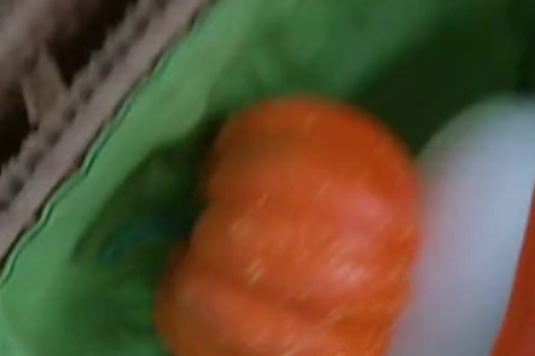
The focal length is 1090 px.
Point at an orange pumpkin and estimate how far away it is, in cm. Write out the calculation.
Pixel: (281, 295)
Edge pixels: (199, 219), (406, 298)
Apparent size = sqrt((406 - 199)^2 + (298 - 219)^2) = 222 px
Physical size: about 5.2 cm
Depth = focal length * physical size / apparent size = 1090 * 5.2 / 222 = 25.5 cm
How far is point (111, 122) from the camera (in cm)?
23.8
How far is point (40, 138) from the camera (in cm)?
23.8
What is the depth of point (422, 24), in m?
0.294
